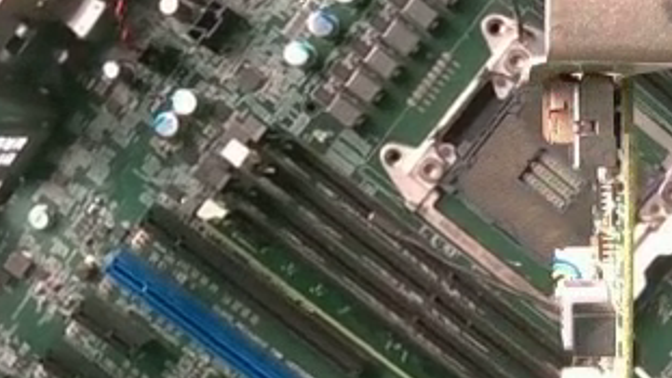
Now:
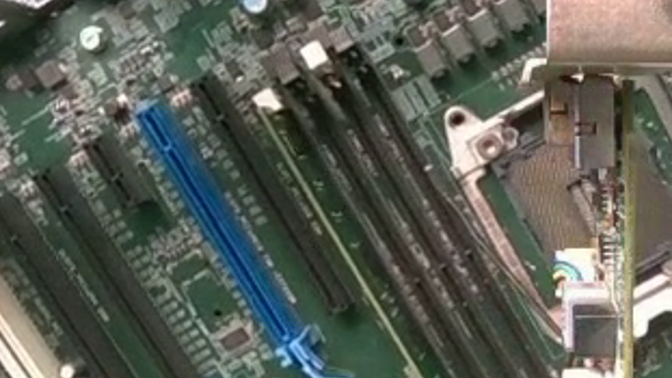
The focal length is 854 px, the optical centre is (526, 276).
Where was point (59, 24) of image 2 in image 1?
[8, 217]
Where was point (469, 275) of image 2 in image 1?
[462, 294]
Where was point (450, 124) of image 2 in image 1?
[388, 163]
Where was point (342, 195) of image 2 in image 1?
[317, 268]
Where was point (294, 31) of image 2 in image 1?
[214, 137]
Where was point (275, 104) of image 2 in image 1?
[220, 212]
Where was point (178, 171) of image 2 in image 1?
[162, 306]
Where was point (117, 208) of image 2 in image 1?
[124, 359]
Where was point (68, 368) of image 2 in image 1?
out of view
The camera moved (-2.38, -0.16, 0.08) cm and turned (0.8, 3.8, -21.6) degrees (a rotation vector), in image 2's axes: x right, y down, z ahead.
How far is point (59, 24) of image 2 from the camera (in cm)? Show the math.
In image 1: (8, 217)
Lens distortion: too large to triangulate
Depth ~ 28.0 cm
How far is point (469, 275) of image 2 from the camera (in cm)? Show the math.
In image 1: (462, 294)
Lens distortion: small
Corrected for the turn = (462, 294) rotated by (-0.8, -3.8, 21.6) degrees = (402, 270)
Shift in x = 402 - 469 = -67 px
Pixels from centre = 402 - 526 = -124 px
Depth = (focal length * move right - pixels from centre * move ahead) / shift = (854 * (-2.38) - (-124) * 0.08) / (-67) = (-2032.52 - (-9.92)) / (-67) = -2022.6 / (-67) = 30.2 cm
